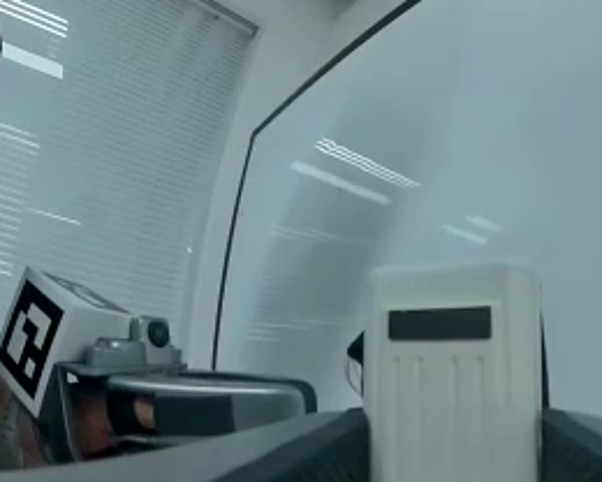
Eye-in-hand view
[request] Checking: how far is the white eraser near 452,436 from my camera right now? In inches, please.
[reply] 3.3
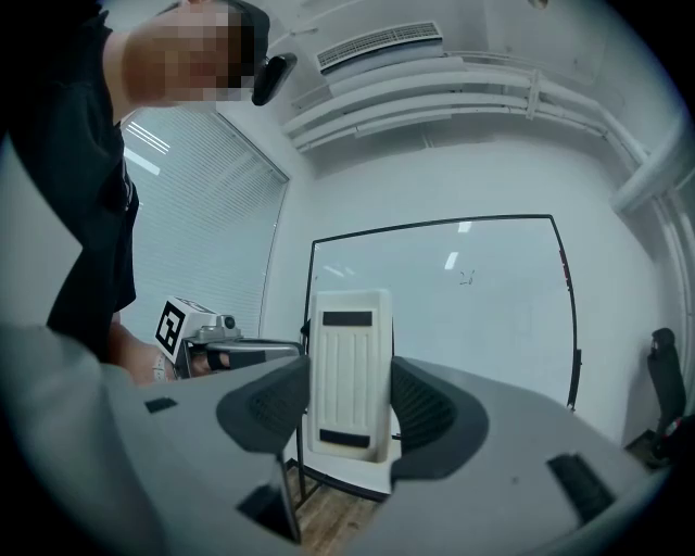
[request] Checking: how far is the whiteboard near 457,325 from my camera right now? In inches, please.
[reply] 21.2
